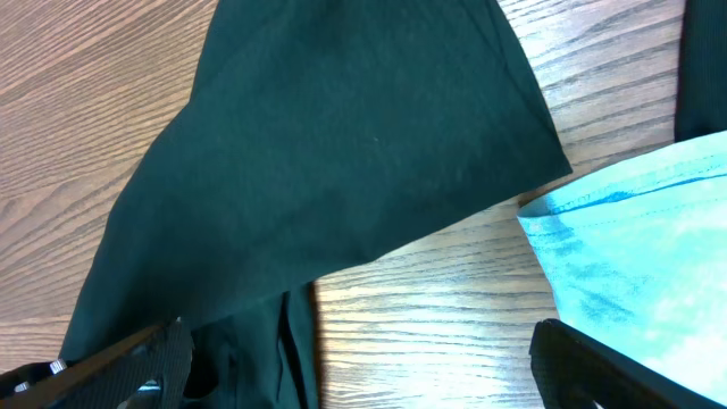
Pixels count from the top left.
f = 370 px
Q1. In this image, how far are the gripper's fingertips from the dark garment at (361, 126), in mm?
A1. 146 millimeters

